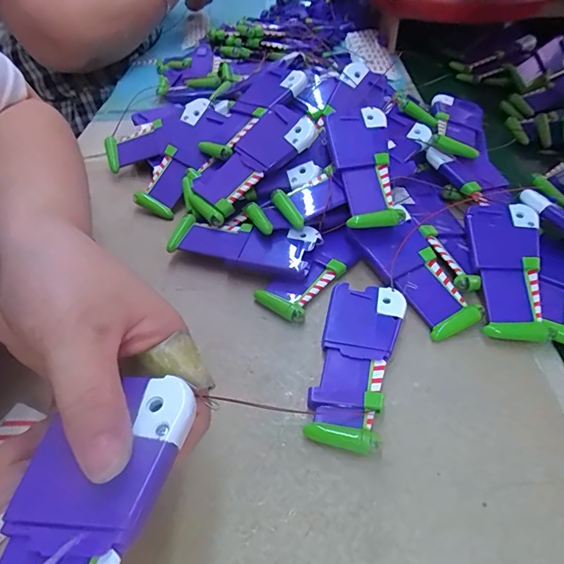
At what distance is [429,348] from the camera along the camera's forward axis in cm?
28.4

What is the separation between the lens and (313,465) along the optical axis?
0.231 m

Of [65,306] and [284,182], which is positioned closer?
[65,306]

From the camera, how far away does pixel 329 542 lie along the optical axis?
0.673ft

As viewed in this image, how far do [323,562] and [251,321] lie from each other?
0.156 m

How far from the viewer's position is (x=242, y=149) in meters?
0.363

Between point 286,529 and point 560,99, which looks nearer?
point 286,529

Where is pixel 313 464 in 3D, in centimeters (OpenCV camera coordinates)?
(1.8, 10.3, 23.1)

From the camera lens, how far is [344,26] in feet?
2.393

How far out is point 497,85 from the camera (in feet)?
1.949

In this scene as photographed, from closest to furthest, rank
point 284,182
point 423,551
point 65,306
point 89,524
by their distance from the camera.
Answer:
point 89,524 → point 65,306 → point 423,551 → point 284,182

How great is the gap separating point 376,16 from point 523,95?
0.337 meters

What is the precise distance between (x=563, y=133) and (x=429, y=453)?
427 millimetres

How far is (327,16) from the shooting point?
766mm

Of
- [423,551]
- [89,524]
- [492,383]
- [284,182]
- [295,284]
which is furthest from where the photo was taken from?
[284,182]

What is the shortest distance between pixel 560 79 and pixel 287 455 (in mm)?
589

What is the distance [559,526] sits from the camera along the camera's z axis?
0.677 feet

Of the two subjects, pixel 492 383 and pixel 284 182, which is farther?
pixel 284 182

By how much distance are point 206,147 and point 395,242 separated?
0.196 meters

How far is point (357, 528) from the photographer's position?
0.210 metres

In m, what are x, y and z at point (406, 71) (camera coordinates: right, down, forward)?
(0.192, -0.326, 0.635)

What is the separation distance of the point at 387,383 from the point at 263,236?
0.488 ft

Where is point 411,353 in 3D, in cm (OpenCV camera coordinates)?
(8.9, 4.9, 28.2)
